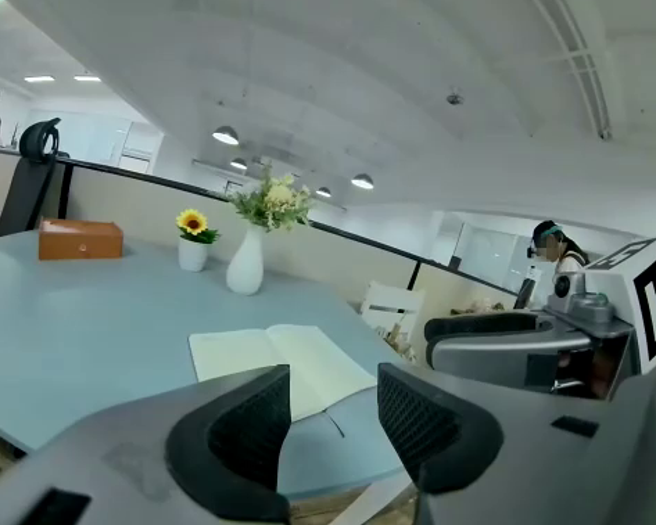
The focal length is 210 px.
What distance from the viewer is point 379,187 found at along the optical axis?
5.10 metres

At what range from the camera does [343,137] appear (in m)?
4.25

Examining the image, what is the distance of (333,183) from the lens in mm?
5309

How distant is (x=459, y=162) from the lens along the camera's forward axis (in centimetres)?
336.3

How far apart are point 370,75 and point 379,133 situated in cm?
137.0

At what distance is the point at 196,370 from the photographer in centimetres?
25.1

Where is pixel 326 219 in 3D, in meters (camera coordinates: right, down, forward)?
(-0.039, -1.146, 5.494)

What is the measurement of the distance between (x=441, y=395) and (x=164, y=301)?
0.51 m

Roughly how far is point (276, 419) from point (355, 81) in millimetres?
4172

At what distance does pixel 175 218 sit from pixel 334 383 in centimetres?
81.2

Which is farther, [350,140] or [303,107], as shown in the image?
[350,140]

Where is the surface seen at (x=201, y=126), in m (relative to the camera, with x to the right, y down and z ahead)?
(-2.840, -3.046, 3.828)

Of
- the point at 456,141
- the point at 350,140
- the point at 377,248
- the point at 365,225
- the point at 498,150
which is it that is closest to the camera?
the point at 377,248

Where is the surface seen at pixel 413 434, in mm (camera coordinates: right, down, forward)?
(36, 74, 71)

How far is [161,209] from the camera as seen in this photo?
2.239 ft

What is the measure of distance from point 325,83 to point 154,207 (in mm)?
3814

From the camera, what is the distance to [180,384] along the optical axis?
0.22m

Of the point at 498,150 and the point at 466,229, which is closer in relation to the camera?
the point at 498,150

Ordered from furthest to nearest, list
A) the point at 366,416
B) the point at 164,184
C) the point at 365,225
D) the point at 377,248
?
the point at 365,225, the point at 377,248, the point at 164,184, the point at 366,416

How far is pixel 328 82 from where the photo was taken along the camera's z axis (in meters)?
3.00

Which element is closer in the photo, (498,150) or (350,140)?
(498,150)

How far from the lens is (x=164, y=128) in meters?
3.04

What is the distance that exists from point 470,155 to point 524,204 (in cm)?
141.0
